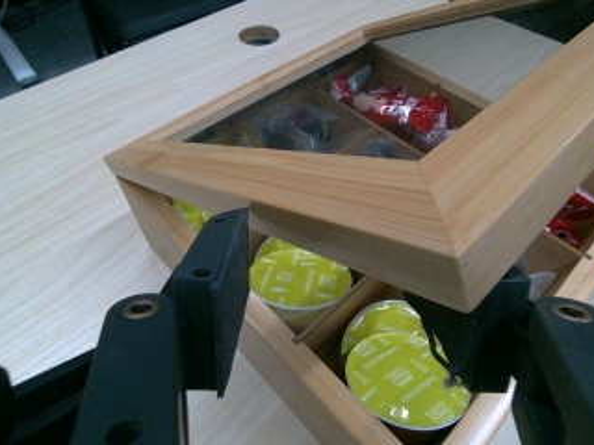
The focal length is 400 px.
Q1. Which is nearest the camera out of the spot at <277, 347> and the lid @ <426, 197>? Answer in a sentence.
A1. Checking the spot at <277, 347> against the lid @ <426, 197>, the one with less depth is the lid @ <426, 197>.

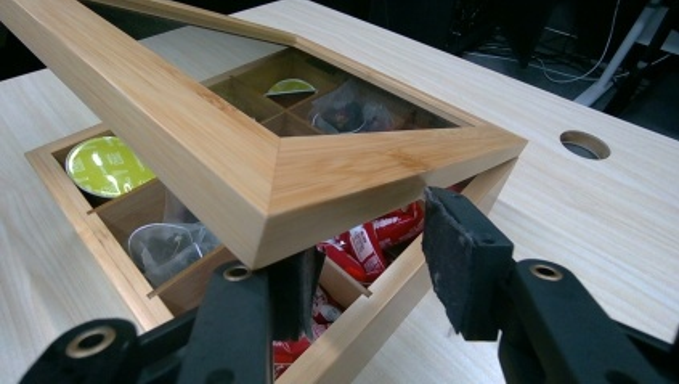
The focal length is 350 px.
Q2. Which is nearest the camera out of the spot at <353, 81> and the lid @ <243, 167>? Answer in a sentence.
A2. Checking the spot at <353, 81> against the lid @ <243, 167>, the one with less depth is the lid @ <243, 167>.

